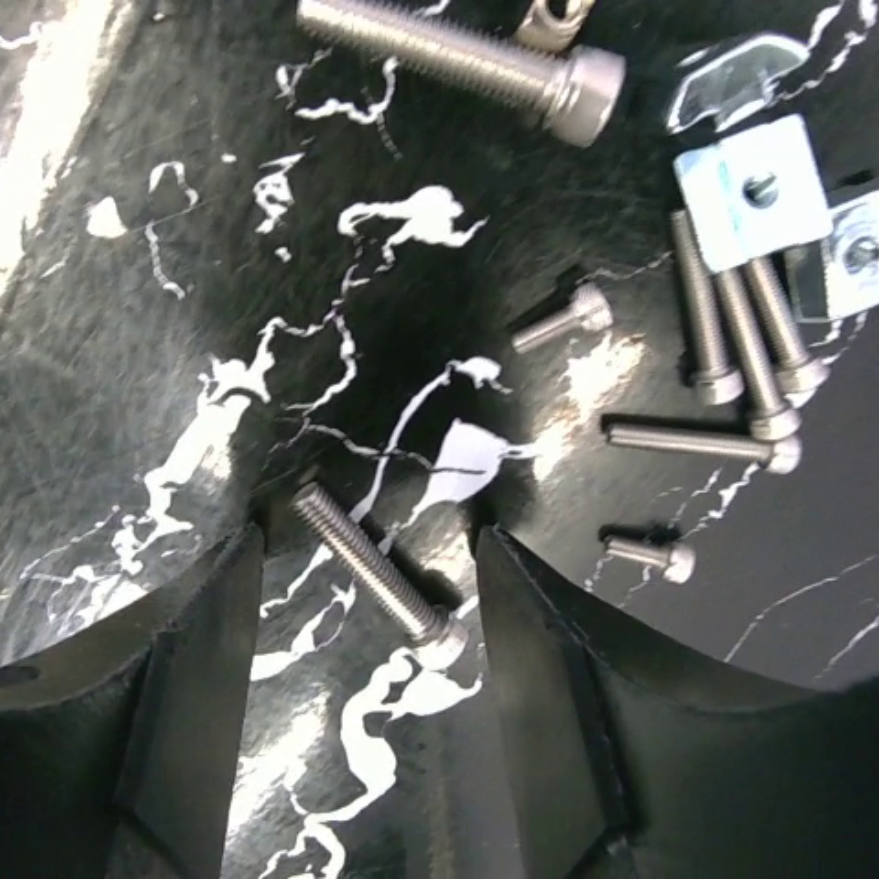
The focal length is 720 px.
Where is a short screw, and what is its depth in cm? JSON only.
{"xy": [716, 379], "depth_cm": 12.7}
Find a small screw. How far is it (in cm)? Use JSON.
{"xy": [674, 559], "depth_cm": 14.5}
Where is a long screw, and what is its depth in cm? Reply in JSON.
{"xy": [773, 416], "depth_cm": 13.1}
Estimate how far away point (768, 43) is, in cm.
9.4
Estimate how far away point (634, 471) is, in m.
0.144
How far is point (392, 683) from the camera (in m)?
0.170
